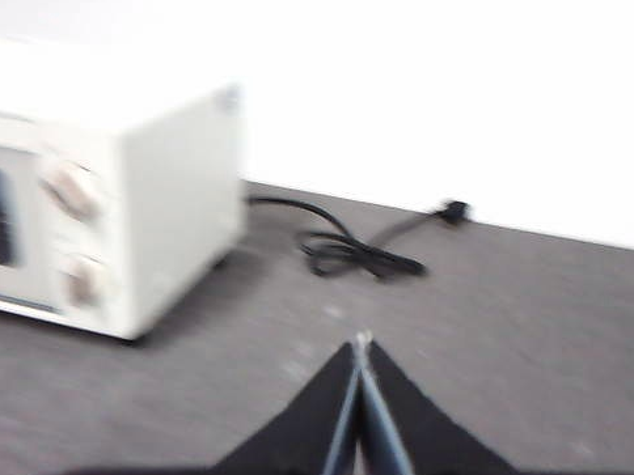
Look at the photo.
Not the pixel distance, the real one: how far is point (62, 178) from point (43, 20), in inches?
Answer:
Approximately 21.2 in
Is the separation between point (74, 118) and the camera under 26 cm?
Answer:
No
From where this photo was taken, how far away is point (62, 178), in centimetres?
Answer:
Approximately 41.4 cm
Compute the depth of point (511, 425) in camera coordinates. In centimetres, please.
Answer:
Approximately 44.7 cm
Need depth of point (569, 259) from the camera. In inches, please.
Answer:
Approximately 27.1 in
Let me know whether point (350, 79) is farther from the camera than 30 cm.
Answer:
Yes
